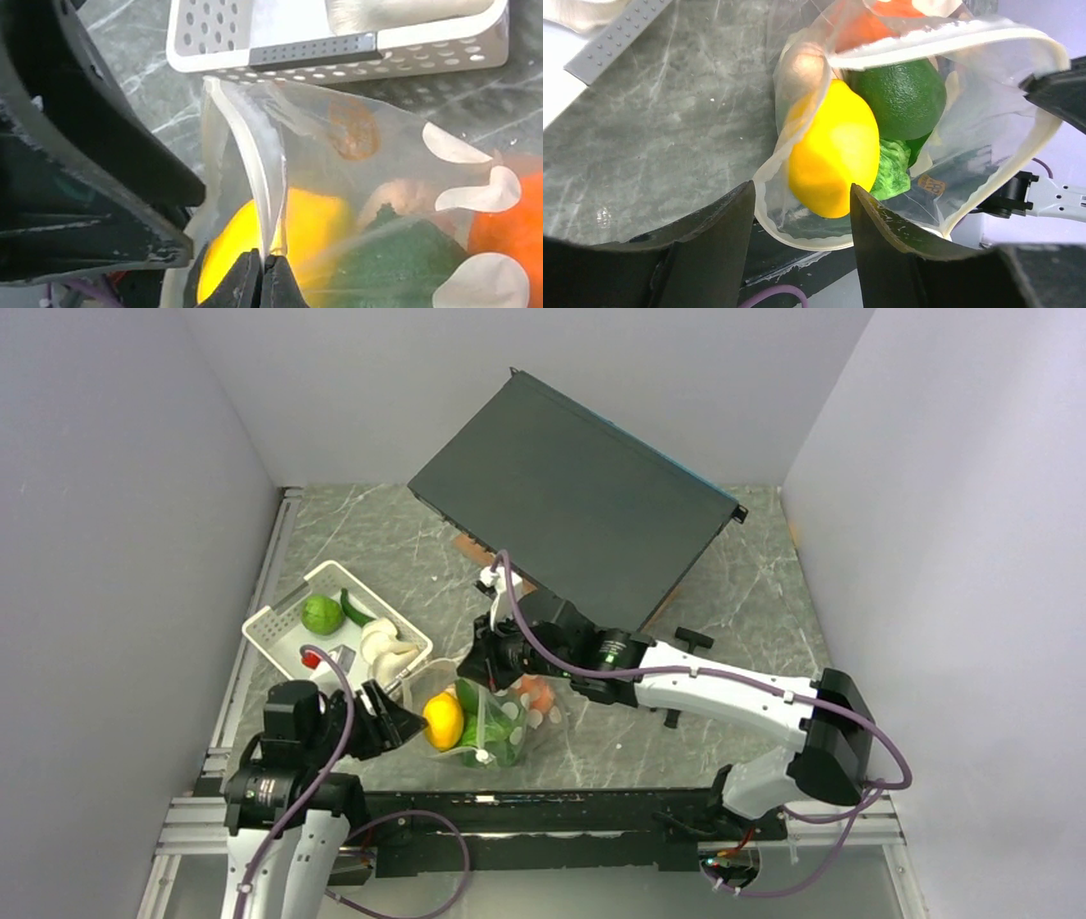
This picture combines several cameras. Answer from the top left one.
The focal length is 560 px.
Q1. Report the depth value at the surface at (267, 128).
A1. Roughly 0.159 m from the viewpoint.

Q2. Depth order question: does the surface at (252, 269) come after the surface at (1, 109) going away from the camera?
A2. No

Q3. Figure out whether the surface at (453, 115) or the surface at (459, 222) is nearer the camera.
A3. The nearer one is the surface at (459, 222).

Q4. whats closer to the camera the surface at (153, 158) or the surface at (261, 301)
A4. The surface at (261, 301) is nearer the lens.

